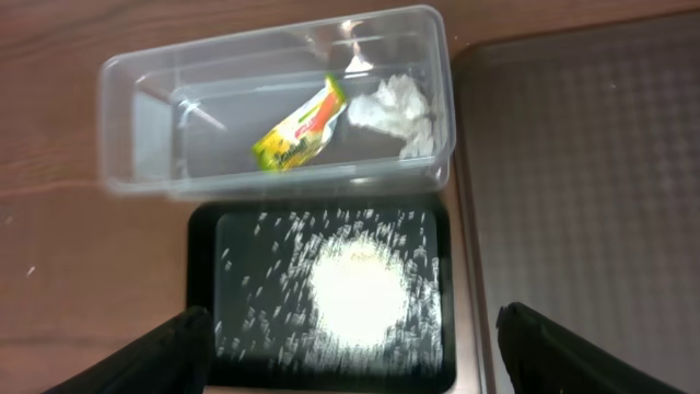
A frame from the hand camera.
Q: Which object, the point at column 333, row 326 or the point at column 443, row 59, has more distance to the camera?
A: the point at column 333, row 326
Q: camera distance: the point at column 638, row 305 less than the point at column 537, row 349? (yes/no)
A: no
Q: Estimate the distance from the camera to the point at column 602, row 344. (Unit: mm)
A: 325 mm
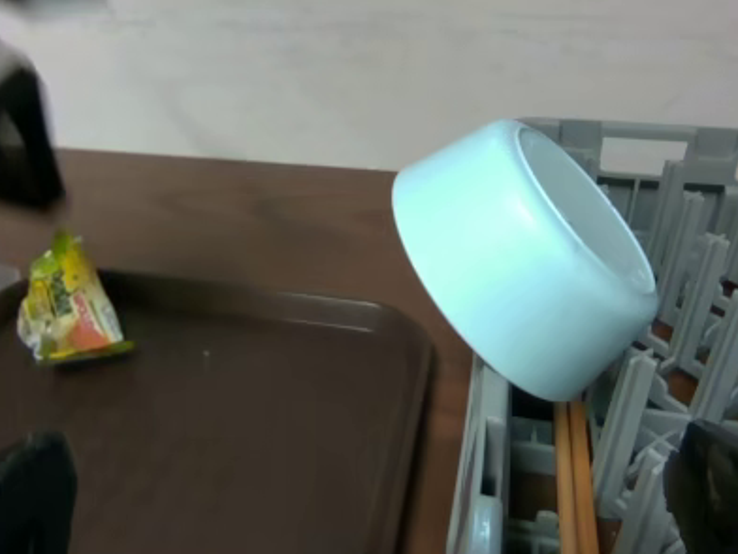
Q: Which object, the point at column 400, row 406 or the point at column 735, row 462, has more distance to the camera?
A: the point at column 400, row 406
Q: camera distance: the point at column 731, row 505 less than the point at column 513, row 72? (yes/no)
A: yes
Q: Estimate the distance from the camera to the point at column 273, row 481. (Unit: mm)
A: 296 mm
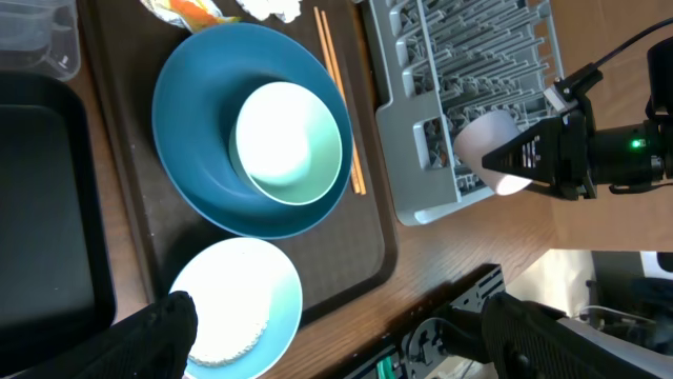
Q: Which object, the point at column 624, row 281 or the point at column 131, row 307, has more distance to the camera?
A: the point at column 624, row 281
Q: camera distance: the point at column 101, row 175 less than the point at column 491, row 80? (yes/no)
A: yes
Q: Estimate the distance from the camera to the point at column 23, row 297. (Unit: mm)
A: 233 mm
